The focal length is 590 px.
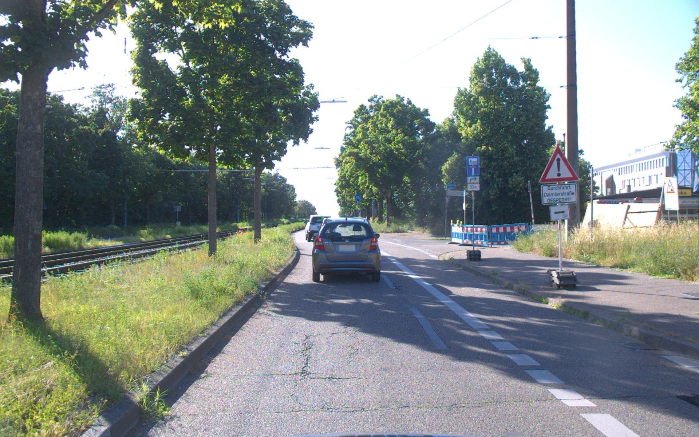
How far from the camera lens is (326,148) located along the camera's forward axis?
60.8 m

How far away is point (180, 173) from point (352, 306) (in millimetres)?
69173

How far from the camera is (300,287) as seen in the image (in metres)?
13.1

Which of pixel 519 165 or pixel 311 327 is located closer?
pixel 311 327

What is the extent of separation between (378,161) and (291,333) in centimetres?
4039

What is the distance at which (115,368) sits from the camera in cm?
497

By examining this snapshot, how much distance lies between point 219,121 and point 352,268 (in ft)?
18.2

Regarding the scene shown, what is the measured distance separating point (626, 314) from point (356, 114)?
178 ft

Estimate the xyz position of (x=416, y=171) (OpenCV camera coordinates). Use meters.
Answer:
(5.22, -3.56, 50.27)

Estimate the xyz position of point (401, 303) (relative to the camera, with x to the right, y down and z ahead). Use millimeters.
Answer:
(835, 1547, 10729)

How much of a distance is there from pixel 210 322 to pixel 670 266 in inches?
442

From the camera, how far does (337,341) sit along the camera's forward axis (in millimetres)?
7452

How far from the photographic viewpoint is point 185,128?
1531cm

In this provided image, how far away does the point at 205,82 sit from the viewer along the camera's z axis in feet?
49.2

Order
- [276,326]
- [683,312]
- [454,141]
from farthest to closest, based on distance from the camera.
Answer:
[454,141], [683,312], [276,326]

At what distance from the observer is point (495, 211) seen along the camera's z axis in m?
42.5

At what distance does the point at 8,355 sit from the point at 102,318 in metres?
2.45

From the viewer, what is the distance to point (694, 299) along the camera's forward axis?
10390 millimetres

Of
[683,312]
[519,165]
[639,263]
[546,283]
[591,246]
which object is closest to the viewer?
[683,312]

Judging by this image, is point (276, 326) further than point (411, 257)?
No

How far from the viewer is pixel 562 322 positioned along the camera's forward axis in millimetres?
9146

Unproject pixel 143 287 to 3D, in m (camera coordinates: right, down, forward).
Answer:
(-4.01, 1.31, 11.18)

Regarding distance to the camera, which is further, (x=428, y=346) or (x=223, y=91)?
(x=223, y=91)
